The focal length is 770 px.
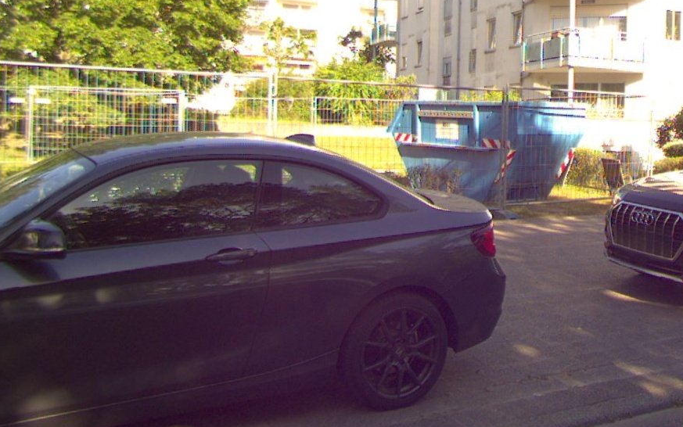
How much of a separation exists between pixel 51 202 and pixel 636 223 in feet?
15.5

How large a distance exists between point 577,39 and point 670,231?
20.2m

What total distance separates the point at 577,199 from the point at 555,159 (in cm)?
86

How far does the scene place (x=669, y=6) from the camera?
26.4 m

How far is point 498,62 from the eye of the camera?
30649mm

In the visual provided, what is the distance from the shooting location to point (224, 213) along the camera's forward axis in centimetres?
433

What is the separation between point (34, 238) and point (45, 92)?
66.5 ft

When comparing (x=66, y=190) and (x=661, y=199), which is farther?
(x=661, y=199)

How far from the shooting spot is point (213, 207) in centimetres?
472

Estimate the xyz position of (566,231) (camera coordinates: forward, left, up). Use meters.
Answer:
(9.74, -2.91, -0.25)

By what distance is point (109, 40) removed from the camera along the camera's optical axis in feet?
74.7

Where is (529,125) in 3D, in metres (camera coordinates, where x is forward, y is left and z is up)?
(12.80, -3.19, 1.42)

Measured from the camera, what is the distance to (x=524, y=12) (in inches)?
1118

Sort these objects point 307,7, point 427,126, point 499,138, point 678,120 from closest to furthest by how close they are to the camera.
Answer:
point 499,138, point 427,126, point 678,120, point 307,7

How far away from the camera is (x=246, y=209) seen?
13.6 feet

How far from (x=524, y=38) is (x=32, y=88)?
15.9m

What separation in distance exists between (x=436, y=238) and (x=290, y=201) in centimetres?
135

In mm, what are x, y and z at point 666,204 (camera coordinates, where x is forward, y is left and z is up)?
(6334, -2813, 50)

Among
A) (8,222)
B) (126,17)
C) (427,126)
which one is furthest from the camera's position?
(126,17)

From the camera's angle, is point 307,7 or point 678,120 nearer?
point 678,120

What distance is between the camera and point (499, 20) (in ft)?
99.9

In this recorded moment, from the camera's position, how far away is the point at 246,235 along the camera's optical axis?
4.04m

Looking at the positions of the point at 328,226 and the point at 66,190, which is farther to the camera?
the point at 328,226
